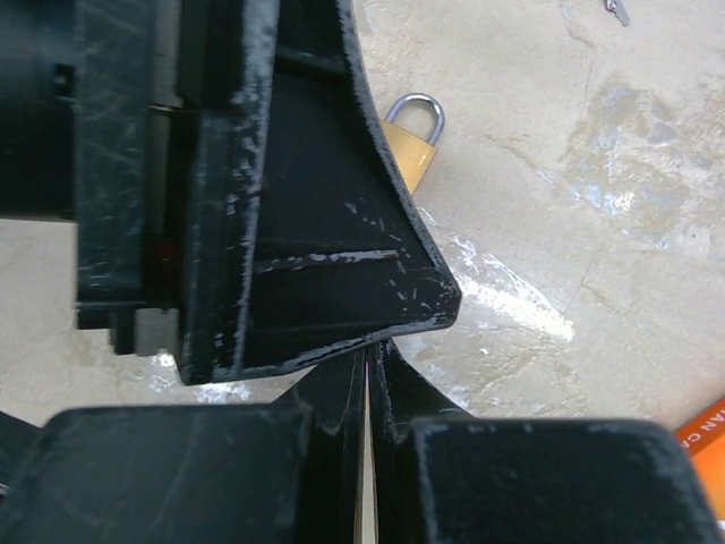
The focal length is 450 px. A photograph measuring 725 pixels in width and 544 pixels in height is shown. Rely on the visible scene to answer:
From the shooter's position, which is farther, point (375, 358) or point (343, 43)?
point (375, 358)

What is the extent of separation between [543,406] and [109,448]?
23.5 centimetres

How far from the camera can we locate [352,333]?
0.115 m

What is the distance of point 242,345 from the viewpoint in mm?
89

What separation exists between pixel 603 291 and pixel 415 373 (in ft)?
0.595

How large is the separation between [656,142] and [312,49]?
0.239 meters

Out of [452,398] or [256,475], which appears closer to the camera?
[256,475]

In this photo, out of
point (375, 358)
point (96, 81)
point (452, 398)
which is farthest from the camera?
point (452, 398)

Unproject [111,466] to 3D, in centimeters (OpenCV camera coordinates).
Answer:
(-1.8, 1.3, 3.1)

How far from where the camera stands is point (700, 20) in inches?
10.04

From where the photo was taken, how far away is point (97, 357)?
0.770ft

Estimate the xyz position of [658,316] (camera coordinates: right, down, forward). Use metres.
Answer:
(0.154, 0.020, 0.237)

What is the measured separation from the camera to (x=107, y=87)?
6.6cm

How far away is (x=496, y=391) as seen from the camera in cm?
23.3

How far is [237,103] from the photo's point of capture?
2.89 inches

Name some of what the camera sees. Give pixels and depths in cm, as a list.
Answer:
- brass padlock (410,145): 23.4 cm

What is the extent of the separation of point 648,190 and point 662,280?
0.164 feet

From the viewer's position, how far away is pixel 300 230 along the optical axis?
10.0cm
